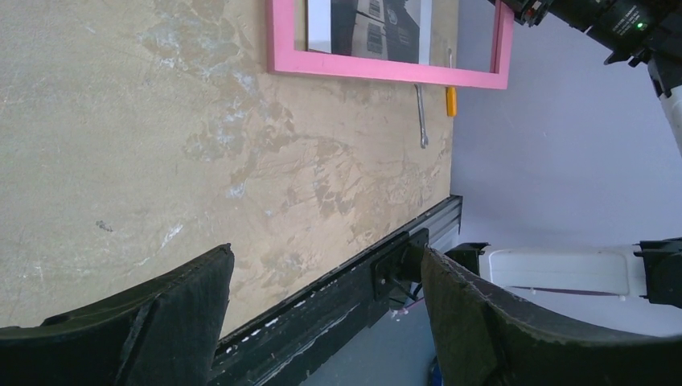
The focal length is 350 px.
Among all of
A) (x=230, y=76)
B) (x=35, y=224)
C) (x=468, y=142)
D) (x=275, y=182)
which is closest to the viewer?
(x=35, y=224)

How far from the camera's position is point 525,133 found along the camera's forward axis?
726 millimetres

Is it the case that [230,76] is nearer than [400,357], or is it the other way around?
[230,76]

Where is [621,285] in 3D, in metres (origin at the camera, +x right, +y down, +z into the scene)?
(0.329, 0.107, 0.409)

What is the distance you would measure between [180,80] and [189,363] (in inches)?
9.14

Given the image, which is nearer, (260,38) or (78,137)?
(78,137)

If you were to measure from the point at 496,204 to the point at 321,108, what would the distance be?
56.0cm

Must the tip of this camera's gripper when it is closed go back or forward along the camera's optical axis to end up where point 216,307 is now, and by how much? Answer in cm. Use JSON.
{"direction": "back", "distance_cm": 2.4}

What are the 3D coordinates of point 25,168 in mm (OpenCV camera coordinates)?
(-191, -16, 203)

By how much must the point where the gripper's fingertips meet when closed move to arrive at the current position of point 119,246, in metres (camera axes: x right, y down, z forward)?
(-0.158, 0.013, 0.102)

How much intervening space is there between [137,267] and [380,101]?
372 mm

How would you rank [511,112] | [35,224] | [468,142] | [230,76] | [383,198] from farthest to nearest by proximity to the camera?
[468,142], [511,112], [383,198], [230,76], [35,224]

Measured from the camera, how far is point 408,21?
1.749ft

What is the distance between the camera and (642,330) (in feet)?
2.23

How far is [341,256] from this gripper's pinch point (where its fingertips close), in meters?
0.34

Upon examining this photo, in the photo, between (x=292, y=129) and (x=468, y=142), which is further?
(x=468, y=142)

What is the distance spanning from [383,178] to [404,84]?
15.7cm

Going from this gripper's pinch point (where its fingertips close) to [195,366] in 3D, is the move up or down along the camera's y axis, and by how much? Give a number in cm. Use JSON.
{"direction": "down", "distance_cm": 2.9}

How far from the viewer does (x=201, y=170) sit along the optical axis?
0.962 feet

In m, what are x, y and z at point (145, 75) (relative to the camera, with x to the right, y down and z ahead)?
(-0.145, -0.087, 0.248)

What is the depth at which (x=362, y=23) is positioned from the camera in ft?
1.44

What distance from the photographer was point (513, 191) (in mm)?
768

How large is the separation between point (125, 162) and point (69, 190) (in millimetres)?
38

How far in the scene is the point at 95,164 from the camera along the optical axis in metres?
0.23

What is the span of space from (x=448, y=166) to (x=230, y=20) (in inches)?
22.32

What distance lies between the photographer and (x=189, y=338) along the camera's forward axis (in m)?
0.10

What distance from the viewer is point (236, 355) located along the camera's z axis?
0.36 meters
